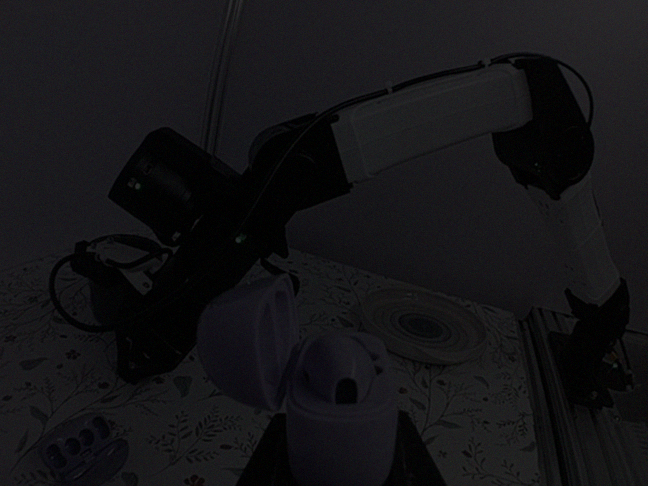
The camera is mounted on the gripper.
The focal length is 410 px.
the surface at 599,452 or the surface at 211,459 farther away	surface at 599,452
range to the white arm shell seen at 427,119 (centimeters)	29.5
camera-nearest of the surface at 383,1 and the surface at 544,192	surface at 544,192
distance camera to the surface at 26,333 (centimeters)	36.6
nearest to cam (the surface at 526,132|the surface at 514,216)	surface at 526,132
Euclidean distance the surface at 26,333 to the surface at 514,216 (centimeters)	76.9
